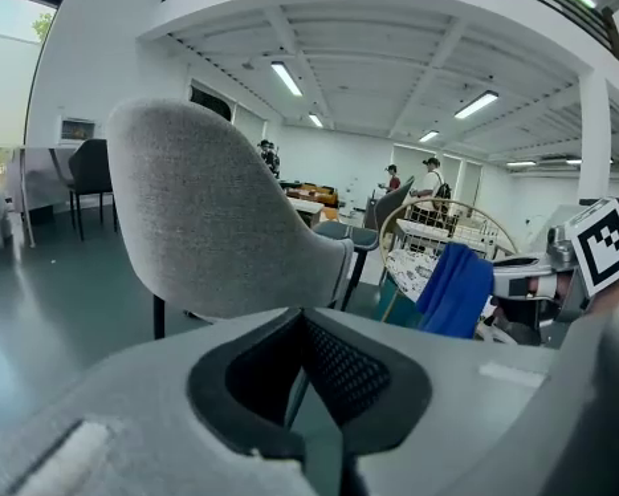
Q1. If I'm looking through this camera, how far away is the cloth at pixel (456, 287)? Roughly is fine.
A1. roughly 21 cm

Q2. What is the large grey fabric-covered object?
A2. A chair

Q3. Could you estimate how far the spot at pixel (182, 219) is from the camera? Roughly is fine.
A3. roughly 18 cm

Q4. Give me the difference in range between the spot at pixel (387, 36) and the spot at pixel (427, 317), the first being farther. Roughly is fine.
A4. roughly 120 cm

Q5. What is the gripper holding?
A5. Nothing

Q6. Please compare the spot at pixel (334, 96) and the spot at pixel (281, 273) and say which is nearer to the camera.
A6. the spot at pixel (281, 273)

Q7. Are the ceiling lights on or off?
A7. The ceiling lights are on.

